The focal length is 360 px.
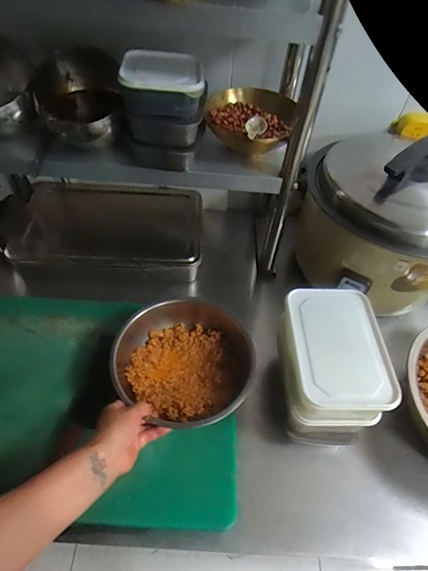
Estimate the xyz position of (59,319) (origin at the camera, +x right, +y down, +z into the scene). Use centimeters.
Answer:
(-33.0, 7.3, 77.2)

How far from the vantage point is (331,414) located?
56.3 cm

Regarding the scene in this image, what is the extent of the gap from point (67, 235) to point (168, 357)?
0.52 meters

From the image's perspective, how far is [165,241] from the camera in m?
0.95

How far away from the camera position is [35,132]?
0.72m

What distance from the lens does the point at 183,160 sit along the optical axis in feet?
2.17

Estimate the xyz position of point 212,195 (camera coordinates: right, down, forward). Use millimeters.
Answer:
(-4, -255, 1023)

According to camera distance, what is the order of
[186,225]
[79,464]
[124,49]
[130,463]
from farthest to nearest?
[186,225] > [124,49] > [130,463] > [79,464]

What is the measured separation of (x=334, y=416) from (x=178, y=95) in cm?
57.5

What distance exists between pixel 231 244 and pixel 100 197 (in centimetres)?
41.0

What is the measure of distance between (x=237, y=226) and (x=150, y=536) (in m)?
0.80

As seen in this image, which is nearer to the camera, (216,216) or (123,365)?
(123,365)

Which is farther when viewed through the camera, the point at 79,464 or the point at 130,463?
the point at 130,463

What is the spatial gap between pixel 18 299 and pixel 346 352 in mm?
677

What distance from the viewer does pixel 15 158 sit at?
702 mm

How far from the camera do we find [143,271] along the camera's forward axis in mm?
829

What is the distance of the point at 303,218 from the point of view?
0.87 metres

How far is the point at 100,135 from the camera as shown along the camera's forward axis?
2.210ft

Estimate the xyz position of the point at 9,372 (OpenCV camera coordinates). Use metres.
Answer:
(-0.394, 0.168, 0.698)

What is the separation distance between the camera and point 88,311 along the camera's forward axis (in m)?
0.78

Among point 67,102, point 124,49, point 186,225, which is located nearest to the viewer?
point 124,49

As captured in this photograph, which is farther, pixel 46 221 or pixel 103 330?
pixel 46 221

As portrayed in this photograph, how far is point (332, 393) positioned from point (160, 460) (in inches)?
11.72
